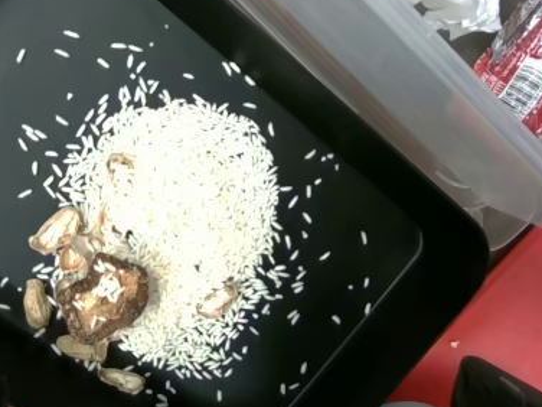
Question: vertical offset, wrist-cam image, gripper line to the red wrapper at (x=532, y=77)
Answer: 3.5 centimeters up

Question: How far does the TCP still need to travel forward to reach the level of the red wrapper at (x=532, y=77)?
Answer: around 15.7 centimeters

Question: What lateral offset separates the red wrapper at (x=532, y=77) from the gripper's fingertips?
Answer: 14.5 centimeters right

